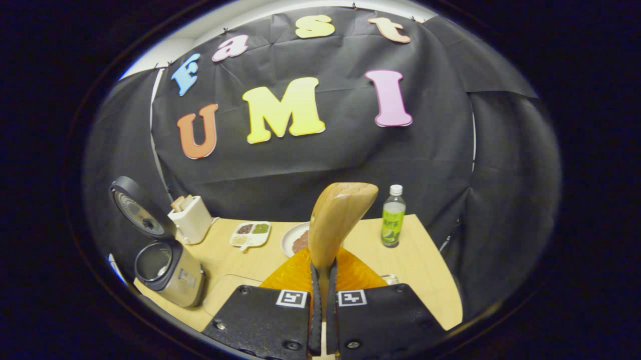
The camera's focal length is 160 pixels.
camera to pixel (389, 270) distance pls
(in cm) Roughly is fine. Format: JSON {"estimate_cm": 34}
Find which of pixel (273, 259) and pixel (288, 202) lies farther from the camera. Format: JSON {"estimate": "pixel (288, 202)"}
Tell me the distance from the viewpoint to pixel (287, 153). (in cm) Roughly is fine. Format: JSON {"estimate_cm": 70}
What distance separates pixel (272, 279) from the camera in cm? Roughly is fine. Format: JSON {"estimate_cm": 8}
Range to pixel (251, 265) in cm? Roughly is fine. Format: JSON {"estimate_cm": 42}
